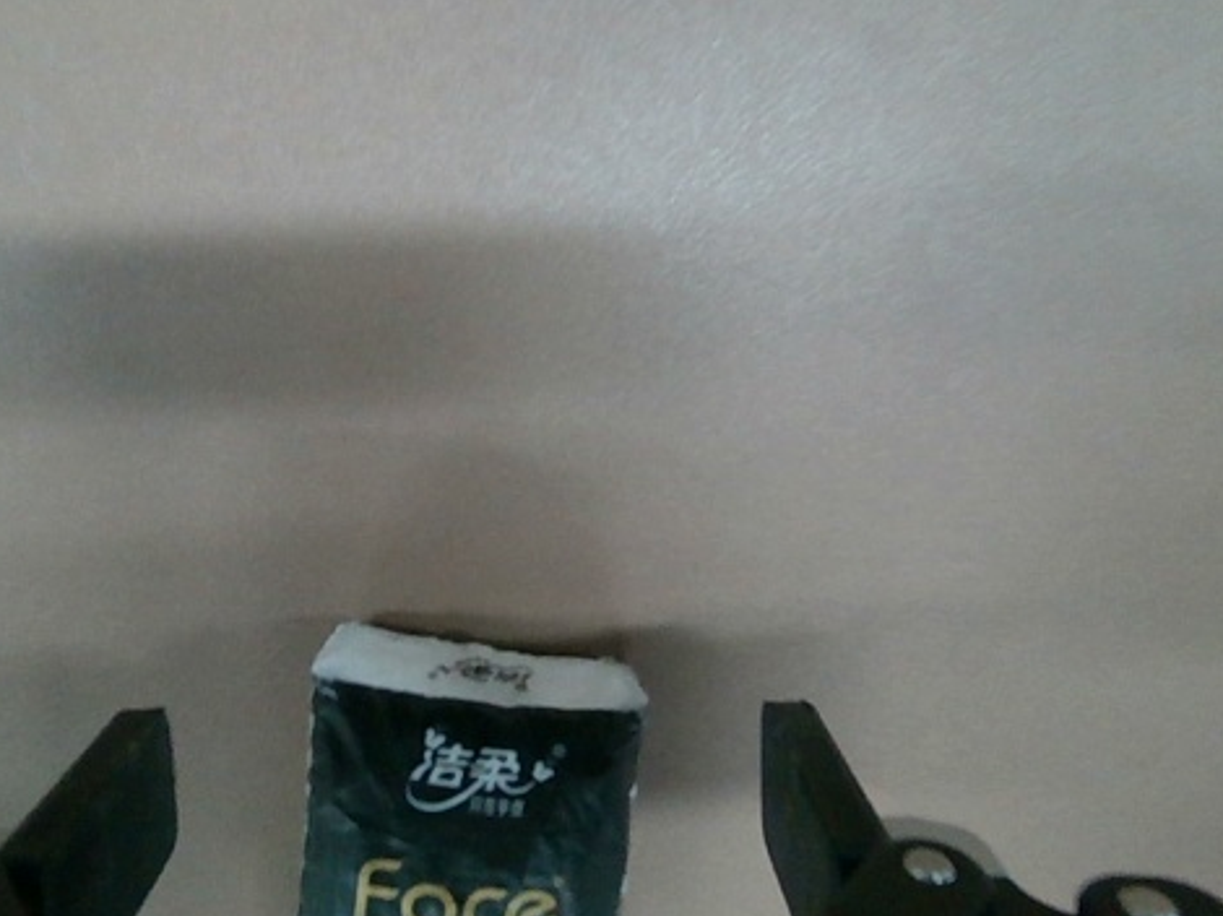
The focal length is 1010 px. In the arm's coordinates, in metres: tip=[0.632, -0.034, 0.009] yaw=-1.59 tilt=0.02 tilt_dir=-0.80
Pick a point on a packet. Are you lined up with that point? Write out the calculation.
Packet: at (454, 839)
Where the gripper would land: (468, 724)
Gap right in the image ~ -0.003 m
Gap up in the image ~ -0.014 m
Image right, in the arm's axes = (cos(yaw), sin(yaw)) = (cos(-1.59), sin(-1.59)) = (-0.019, -1.000)
Image up, in the arm's axes = (-sin(yaw), cos(yaw)) = (1.000, -0.019)
Move = gap right * image right + gap up * image up = -0.003 * (-0.019, -1.000) + (-0.014) * (1.000, -0.019) = (-0.014, 0.003) m
Target = tip + move = (0.632, -0.034) + (-0.014, 0.003) = (0.618, -0.031) m
Length of the move = sqrt((-0.014)**2 + 0.003**2) = 0.014 m
Lined up (within 0.02 m)? 0.014 < 0.02, so yes
